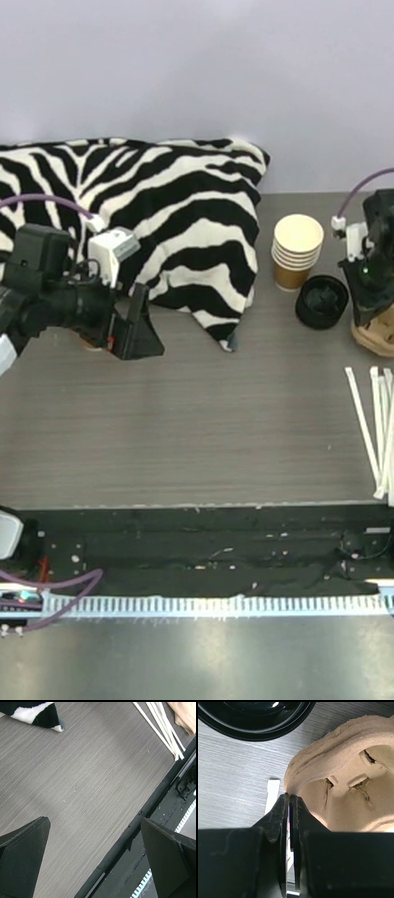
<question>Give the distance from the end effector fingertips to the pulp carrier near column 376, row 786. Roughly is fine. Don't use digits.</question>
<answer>Seventy-eight millimetres.</answer>
